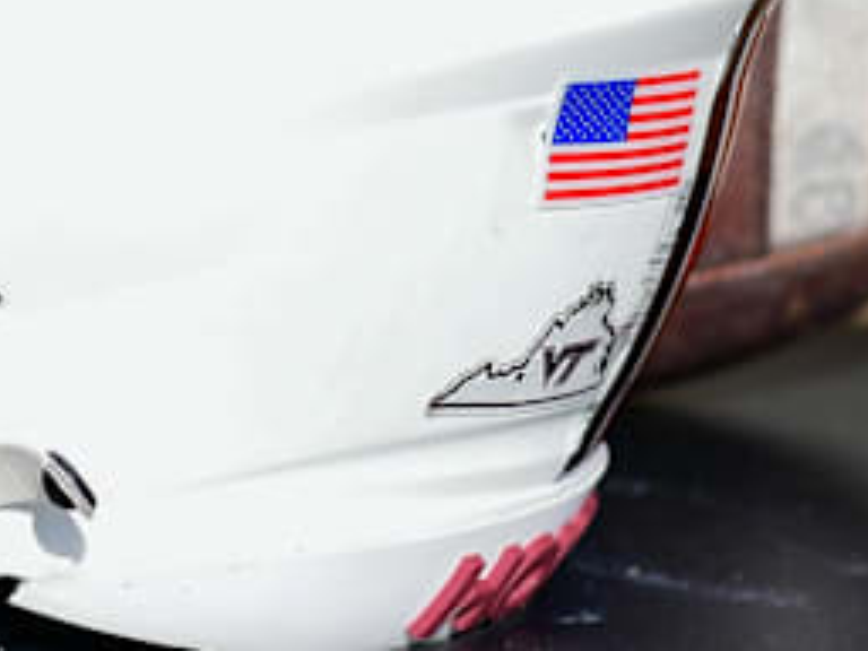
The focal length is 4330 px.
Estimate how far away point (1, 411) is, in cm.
93.1
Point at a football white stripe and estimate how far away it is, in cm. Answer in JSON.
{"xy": [832, 42], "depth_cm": 108.4}
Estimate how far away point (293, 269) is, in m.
0.92
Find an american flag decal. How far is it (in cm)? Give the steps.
Pixel: (622, 137)
Opposite edges: (547, 184), (696, 93)
Apparent size = √((696 - 547)² + (184 - 93)²) = 175 px
Real size ≈ 3.8 cm
Distance = focal length · real size / apparent size = 4330 · 3.8 / 175 = 94.0 cm
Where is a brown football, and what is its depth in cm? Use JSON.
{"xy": [862, 106], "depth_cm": 108.6}
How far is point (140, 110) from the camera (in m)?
0.91
